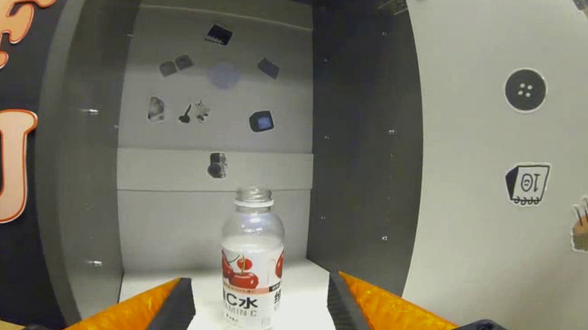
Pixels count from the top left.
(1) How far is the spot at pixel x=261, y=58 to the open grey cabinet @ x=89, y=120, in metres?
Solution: 0.386 metres
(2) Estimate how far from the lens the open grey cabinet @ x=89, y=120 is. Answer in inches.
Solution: 8.5 inches
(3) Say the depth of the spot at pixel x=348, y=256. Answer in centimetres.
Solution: 44.4 centimetres
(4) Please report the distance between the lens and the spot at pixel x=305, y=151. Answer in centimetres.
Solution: 56.4 centimetres
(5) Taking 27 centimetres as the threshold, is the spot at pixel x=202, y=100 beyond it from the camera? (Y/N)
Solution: Y
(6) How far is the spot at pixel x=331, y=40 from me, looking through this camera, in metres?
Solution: 0.501 metres
